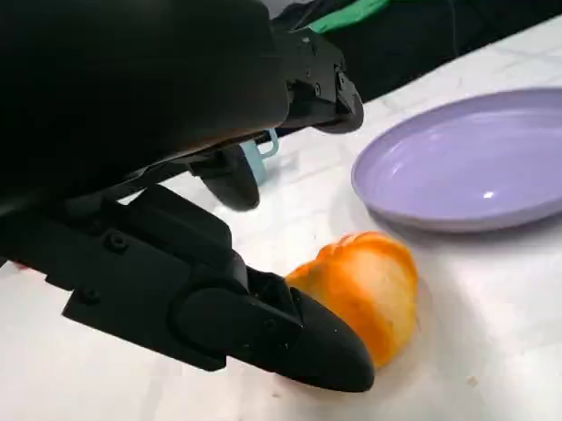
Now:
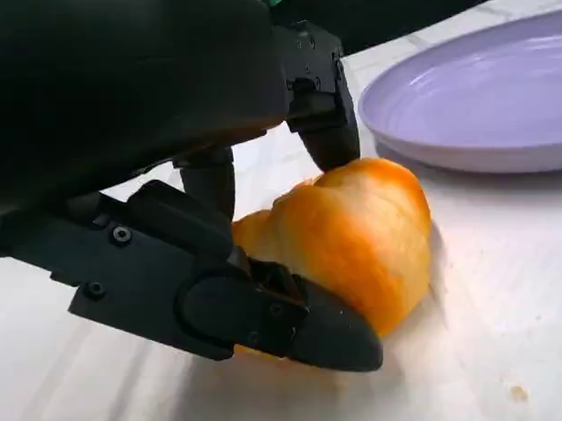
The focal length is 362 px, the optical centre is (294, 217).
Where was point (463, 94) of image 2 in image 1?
[430, 165]
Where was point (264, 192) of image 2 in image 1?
[280, 255]
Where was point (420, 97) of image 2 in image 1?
[397, 168]
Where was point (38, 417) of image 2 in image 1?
out of view
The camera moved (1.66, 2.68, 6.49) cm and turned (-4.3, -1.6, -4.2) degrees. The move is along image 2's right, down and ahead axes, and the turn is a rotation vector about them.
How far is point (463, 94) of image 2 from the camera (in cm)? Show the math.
Match in image 1: (430, 165)
Lens distortion: small
Corrected for the turn = (430, 165) rotated by (4.3, 1.6, 4.2) degrees = (448, 147)
Disparity in y = 147 - 94 = 53 px
Pixels from centre = 147 - 217 = -70 px
Depth = (focal length * move down - pixels from centre * move ahead) / disparity = (362 * 2.68 - (-70) * 6.49) / 53 = (970.16 - (-454.3)) / 53 = 1424.46 / 53 = 26.9 cm
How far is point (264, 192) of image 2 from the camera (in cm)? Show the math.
Match in image 1: (280, 255)
Lens distortion: small
Corrected for the turn = (280, 255) rotated by (4.3, 1.6, 4.2) degrees = (288, 227)
Disparity in y = 227 - 192 = 35 px
Pixels from centre = 227 - 217 = 10 px
Depth = (focal length * move down - pixels from centre * move ahead) / disparity = (362 * 2.68 - 10 * 6.49) / 35 = (970.16 - 64.9) / 35 = 905.26 / 35 = 25.9 cm
